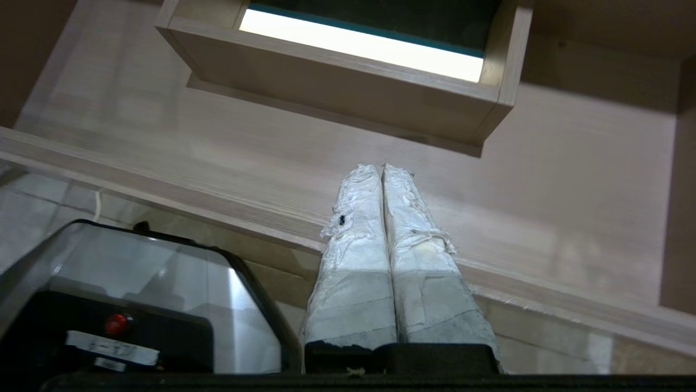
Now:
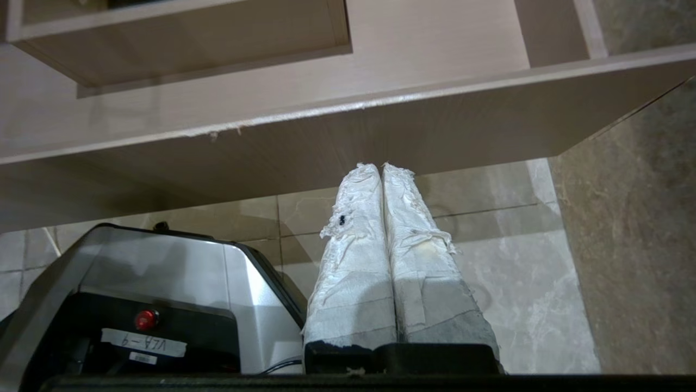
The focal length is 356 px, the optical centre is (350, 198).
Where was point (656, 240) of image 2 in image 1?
out of view
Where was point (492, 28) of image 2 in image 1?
[641, 193]
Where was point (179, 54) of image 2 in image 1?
[305, 91]
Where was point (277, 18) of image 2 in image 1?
[426, 104]
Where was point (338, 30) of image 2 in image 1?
[480, 134]
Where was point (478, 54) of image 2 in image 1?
[615, 216]
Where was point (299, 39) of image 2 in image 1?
[435, 126]
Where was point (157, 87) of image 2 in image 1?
[266, 107]
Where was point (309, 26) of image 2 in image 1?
[452, 121]
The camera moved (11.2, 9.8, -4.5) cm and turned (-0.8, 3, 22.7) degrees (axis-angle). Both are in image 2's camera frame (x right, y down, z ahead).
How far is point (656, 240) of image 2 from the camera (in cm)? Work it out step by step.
Same point in image 1: out of view, so can't triangulate
Depth by eye: about 46.9 cm
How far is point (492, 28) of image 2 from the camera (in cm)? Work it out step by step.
Same point in image 1: (641, 193)
Lens distortion: small
With the camera's turn undone = (641, 193) rotated by (0.8, -3, -22.7) degrees = (588, 84)
Shift in x = 588 - 492 = 96 px
Pixels from centre = 588 - 350 = 238 px
Depth = (focal length * move right - pixels from centre * move ahead) / shift = (356 * 11.2 - 238 * (-4.5)) / 96 = (3987.2 - (-1071)) / 96 = 5058.2 / 96 = 52.7 cm
